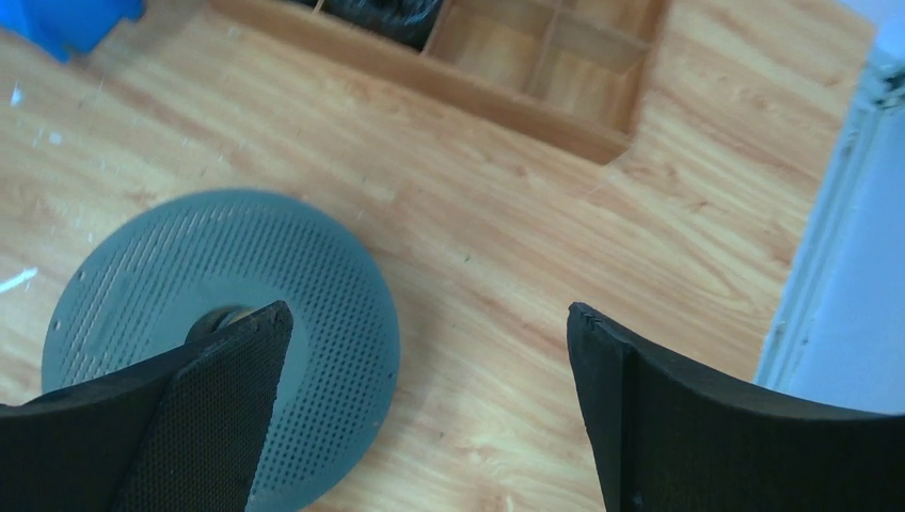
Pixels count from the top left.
Input: In the direction the gripper is pointing, how far off is the wooden divided tray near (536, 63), in cm? Return JSON.
Output: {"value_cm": 26.8}
Input: Say whether the arm needs to shift left or right to align with the wooden divided tray. Return JSON.
Output: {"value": "right"}
Input: Is the separation between the blue bin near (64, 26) and the tool tip below 30 centimetres? Return JSON.
Output: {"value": false}
